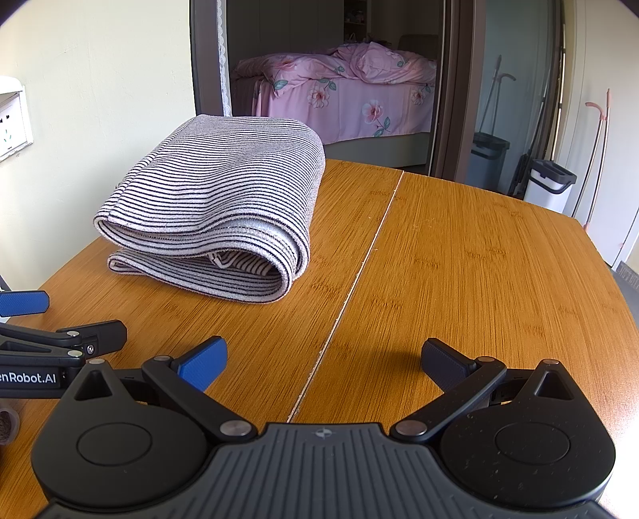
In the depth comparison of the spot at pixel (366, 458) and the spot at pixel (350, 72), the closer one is the spot at pixel (366, 458).
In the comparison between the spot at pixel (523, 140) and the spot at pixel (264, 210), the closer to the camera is the spot at pixel (264, 210).
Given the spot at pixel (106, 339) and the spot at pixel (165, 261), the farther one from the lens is the spot at pixel (165, 261).
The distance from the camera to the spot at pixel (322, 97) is 44.0 in.
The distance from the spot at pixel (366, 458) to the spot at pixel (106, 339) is 5.2 in.
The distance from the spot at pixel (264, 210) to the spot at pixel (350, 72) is 50.8 in.
